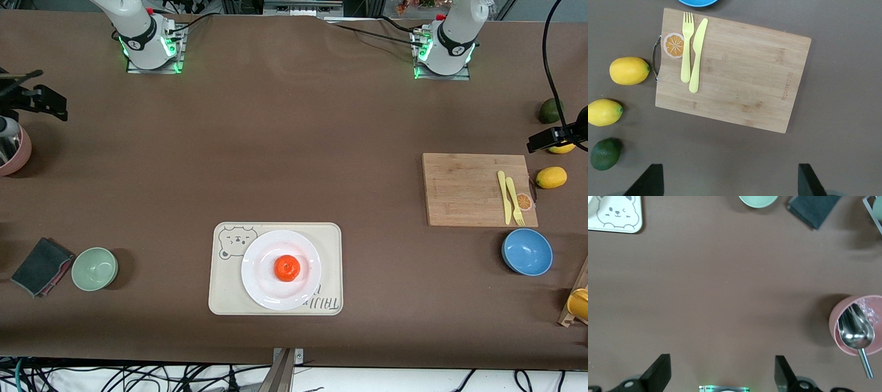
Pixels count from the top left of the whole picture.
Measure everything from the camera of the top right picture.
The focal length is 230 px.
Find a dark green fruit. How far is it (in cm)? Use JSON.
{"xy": [606, 153], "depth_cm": 55.6}
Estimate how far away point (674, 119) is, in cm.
57.8
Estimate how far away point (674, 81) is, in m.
0.541
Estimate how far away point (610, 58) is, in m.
0.543
